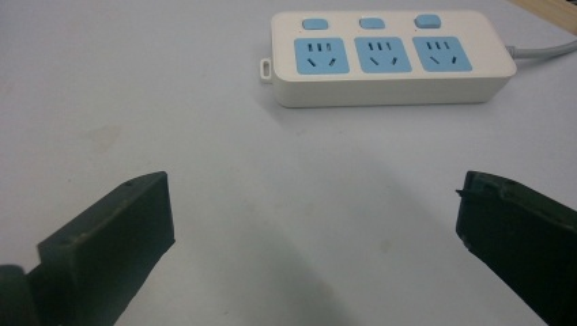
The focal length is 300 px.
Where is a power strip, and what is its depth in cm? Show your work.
Pixel: (355, 57)
Opposite edges: (264, 59), (510, 59)
Span in the image = 510 - 264 = 246 px
Physical span ≈ 17.5 cm
Distance from the camera = focal length * physical span / span in the image = 300 * 17.5 / 246 = 21.3 cm
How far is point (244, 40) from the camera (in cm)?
24.5
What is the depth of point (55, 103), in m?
0.208
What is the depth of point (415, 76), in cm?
19.3
